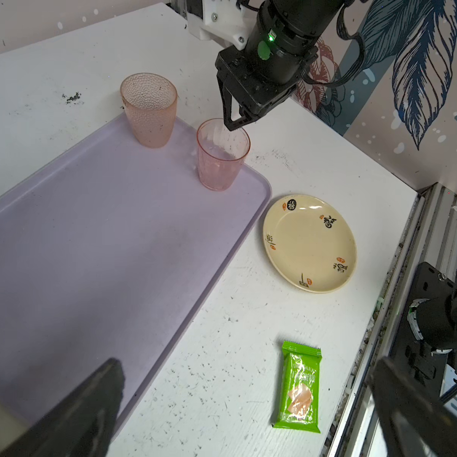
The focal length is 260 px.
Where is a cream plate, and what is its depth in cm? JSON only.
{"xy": [308, 235], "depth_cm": 40.6}
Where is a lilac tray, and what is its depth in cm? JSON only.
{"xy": [74, 277], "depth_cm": 30.1}
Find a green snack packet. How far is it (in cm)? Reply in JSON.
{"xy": [300, 384], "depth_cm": 29.5}
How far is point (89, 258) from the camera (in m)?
0.314
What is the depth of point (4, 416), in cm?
23.7
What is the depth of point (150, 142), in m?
0.395
